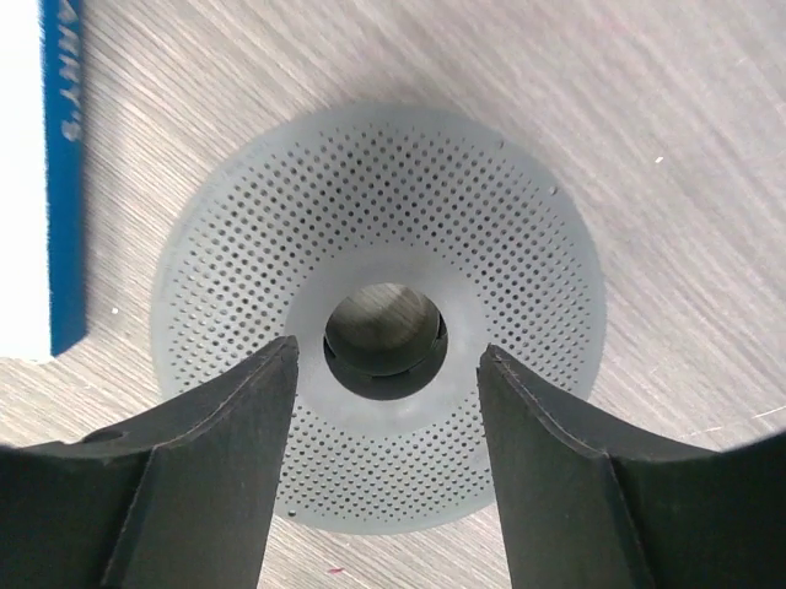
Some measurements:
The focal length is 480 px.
Operator check: the dark grey perforated spool left or right of TCP? left
Depth estimate for the dark grey perforated spool, please. I need it in inches. Leave out the unit. 7.7
